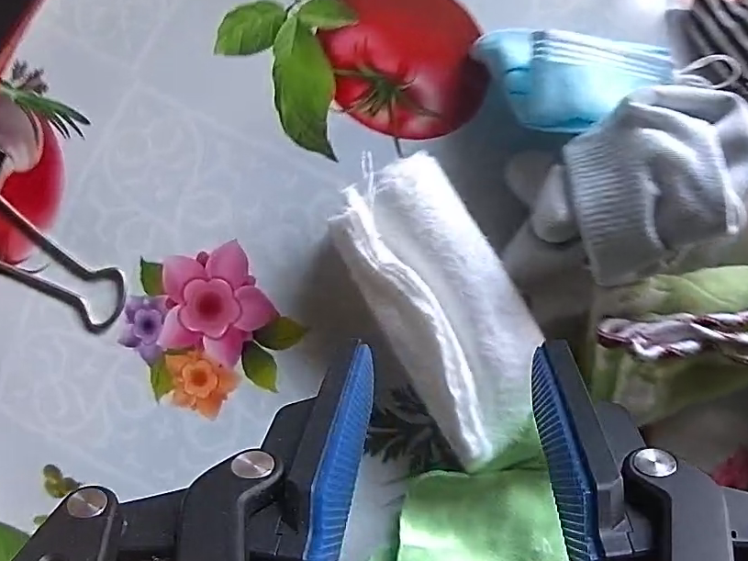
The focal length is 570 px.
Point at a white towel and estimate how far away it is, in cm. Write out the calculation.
Location: (438, 291)
Edges: (373, 178), (519, 432)
Size in the image = sqrt((519 - 373)^2 + (432 - 178)^2) = 293 px
Physical size: about 9.3 cm
Depth = focal length * physical size / size in the image = 570 * 9.3 / 293 = 18.1 cm
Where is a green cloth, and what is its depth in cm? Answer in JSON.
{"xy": [478, 539], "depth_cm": 17.7}
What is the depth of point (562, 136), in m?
0.215
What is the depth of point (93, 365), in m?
0.153
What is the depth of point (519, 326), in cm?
18.2
